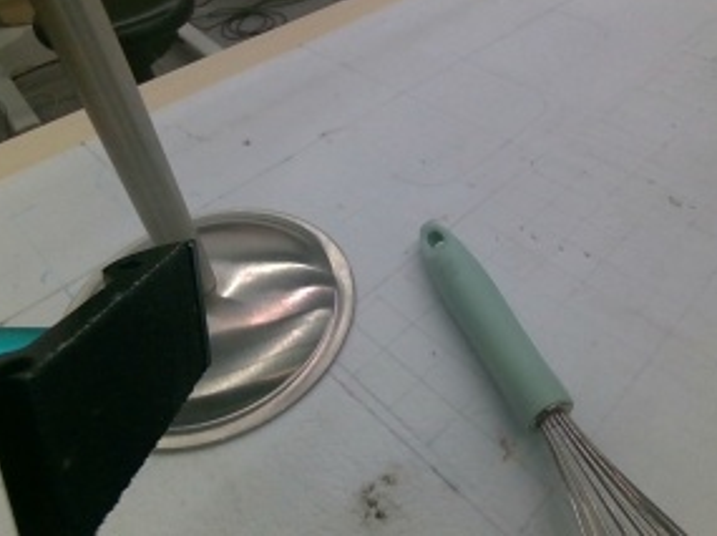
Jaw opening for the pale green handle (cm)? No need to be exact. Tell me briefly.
Somewhere near 2cm.
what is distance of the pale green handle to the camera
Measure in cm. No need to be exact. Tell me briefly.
Looks like 21cm.
